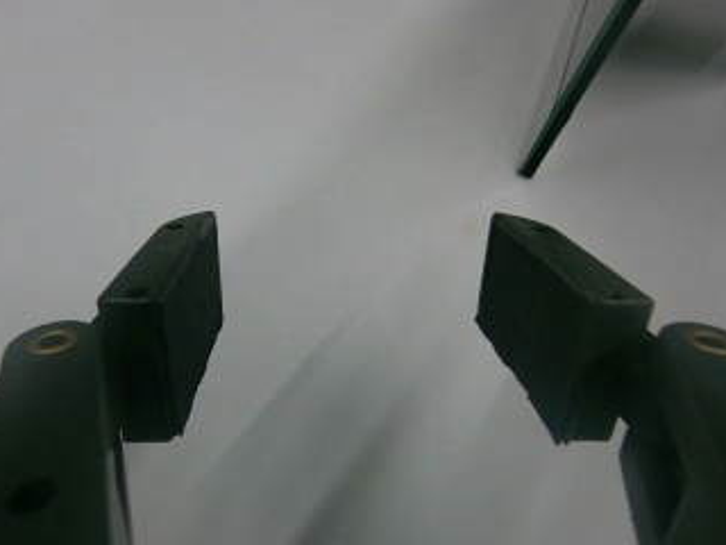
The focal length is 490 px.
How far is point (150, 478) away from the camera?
4.46 inches

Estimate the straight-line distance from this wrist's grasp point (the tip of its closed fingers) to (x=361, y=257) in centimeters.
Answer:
4.7

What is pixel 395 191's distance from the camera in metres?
0.172

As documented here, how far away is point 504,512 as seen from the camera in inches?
4.65

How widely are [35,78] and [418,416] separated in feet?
0.656

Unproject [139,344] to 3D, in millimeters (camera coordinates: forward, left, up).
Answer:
(71, 34, -11)

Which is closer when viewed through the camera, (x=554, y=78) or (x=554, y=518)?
(x=554, y=518)

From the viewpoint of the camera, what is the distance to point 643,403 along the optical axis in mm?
74

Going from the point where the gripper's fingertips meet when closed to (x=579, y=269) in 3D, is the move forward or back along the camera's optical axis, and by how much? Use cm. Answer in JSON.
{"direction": "back", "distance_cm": 2.3}

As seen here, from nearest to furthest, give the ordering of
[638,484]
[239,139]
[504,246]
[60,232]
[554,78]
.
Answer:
[638,484]
[504,246]
[60,232]
[239,139]
[554,78]

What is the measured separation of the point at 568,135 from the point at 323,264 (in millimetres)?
112

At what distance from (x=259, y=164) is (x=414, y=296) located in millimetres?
73

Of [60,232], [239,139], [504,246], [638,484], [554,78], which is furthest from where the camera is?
[554,78]

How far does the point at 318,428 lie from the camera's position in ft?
0.409

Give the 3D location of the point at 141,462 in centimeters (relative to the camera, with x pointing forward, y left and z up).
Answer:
(11.5, 5.4, -4.6)

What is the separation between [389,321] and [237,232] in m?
0.057

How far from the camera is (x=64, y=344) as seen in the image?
2.69 inches

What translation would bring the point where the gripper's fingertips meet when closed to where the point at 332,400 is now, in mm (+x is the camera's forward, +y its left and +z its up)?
(21, 4, -38)

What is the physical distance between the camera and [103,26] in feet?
0.702

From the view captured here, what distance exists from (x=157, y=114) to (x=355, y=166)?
80 mm

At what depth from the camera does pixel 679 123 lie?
0.205 meters

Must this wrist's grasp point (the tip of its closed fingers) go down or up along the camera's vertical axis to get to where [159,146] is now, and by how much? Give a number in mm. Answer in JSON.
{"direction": "up", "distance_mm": 42}

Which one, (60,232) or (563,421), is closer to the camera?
(563,421)

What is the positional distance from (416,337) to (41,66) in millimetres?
191

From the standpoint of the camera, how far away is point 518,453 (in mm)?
126

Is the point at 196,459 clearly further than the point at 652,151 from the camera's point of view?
No

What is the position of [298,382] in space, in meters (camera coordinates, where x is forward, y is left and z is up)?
(0.131, 0.018, -0.029)
